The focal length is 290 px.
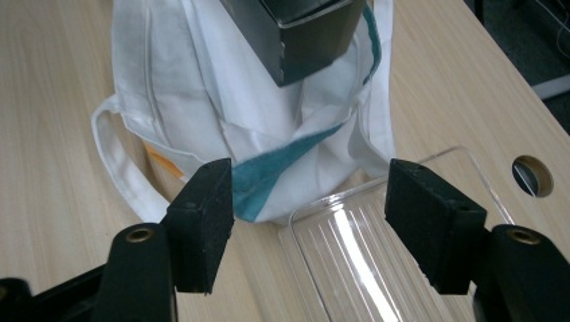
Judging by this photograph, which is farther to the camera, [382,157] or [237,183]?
[382,157]

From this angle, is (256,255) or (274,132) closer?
(256,255)

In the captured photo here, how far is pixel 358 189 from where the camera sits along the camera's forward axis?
0.935 ft

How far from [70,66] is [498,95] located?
481mm

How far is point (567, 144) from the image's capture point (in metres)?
0.35

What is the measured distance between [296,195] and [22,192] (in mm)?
229

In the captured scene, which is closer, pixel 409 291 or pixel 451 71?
pixel 409 291

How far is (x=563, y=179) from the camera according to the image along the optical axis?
0.33 meters

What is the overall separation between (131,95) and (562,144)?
1.544 ft

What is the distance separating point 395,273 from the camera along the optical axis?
0.26 meters

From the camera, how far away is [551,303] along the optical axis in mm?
49

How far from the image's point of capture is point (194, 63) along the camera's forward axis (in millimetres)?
287

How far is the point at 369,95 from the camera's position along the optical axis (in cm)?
21.2

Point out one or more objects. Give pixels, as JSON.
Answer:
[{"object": "clear tray", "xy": [377, 255]}]

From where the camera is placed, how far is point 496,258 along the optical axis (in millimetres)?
62

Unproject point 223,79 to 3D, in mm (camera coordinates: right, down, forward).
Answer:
(-63, -84, 304)

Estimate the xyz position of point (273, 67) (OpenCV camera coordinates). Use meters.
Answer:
(-0.006, -0.049, 0.155)

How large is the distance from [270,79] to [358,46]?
0.10 meters
